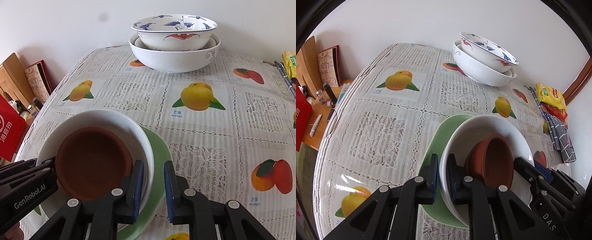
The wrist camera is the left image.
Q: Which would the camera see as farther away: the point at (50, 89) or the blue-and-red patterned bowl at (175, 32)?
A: The point at (50, 89) is deeper.
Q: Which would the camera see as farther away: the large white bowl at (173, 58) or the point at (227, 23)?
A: The point at (227, 23) is deeper.
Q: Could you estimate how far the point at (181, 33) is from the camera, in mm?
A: Close to 200 mm.
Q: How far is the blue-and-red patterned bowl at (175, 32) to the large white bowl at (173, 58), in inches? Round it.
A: I get 2 in.
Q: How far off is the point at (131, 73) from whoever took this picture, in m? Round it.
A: 0.31 m.
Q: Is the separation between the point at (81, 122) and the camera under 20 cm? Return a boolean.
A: True
